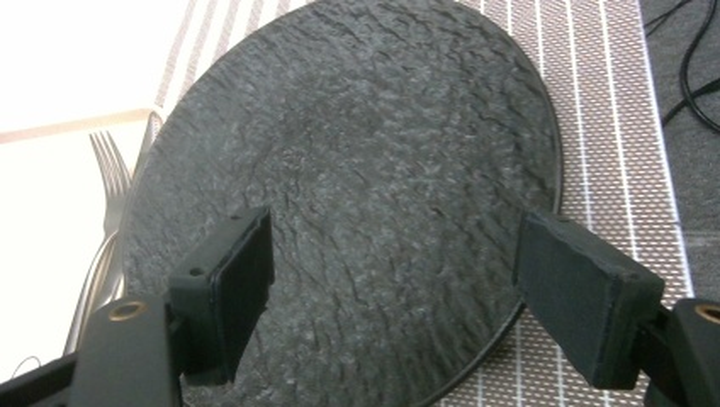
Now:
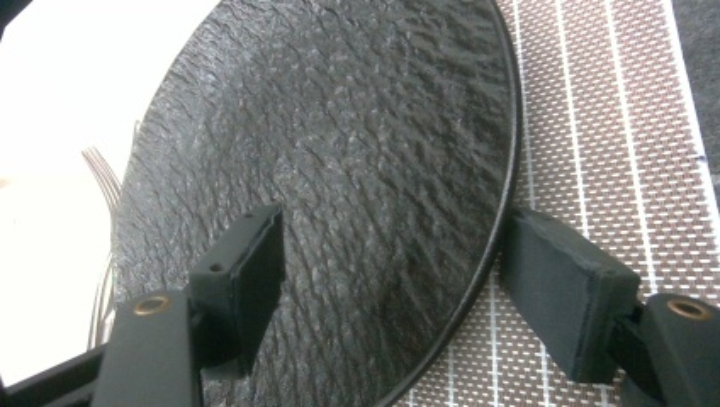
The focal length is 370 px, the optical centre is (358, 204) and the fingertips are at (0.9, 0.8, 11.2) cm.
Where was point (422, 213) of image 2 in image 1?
[470, 239]
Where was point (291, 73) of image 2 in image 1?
[338, 99]
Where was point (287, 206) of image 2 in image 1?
[328, 217]
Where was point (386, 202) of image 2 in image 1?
[433, 226]
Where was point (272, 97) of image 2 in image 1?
[316, 117]
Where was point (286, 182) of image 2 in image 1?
[328, 196]
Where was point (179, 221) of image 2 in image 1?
[202, 218]
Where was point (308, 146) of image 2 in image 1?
[353, 167]
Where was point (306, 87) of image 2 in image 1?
[354, 114]
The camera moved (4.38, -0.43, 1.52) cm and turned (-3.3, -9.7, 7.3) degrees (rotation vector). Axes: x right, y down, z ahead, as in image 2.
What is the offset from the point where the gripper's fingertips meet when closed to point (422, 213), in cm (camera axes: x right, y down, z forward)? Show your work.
Same point in image 1: (470, 239)
Lens distortion: small
Without the rotation = (470, 239) rotated by (3.3, 9.7, -7.3) degrees = (545, 200)
Shift in x = 545 - 422 = 123 px
Pixels from centre = 545 - 358 = 187 px
Depth = (focal length * move right - pixels from centre * move ahead) / shift = (370 * 4.38 - 187 * 1.52) / 123 = (1620.6 - 284.24) / 123 = 1336.36 / 123 = 10.9 cm
Right of the camera = (x - centre x) * depth / focal length = (422 - 358) * 10.9 / 370 = 1.9 cm
Down from the camera = (y - centre y) * depth / focal length = (213 - 204) * 10.9 / 370 = 0.3 cm
From the fingertips = (right, down, depth) - fingertips = (1.9, 0.3, 10.9) - (0.9, 0.8, 11.2) = (1.0, -0.5, -0.3) cm
Would the fingertips close on that exact spot? yes
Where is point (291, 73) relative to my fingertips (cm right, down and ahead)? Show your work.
Same point in image 1: (338, 99)
Lens distortion: small
Without the rotation = (338, 99) rotated by (3.3, 9.7, -7.3) degrees = (386, 75)
Shift in x = 386 - 291 = 95 px
Pixels from centre = 386 - 358 = 28 px
Depth = (focal length * move right - pixels from centre * move ahead) / shift = (370 * 4.38 - 28 * 1.52) / 95 = (1620.6 - 42.56) / 95 = 1578.04 / 95 = 16.6 cm
Right of the camera = (x - centre x) * depth / focal length = (291 - 358) * 16.6 / 370 = -3.0 cm
Down from the camera = (y - centre y) * depth / focal length = (73 - 204) * 16.6 / 370 = -5.9 cm
From the fingertips = (right, down, depth) - fingertips = (-3.0, -5.9, 16.6) - (0.9, 0.8, 11.2) = (-3.9, -6.7, 5.4) cm
Would the fingertips close on that exact spot? no
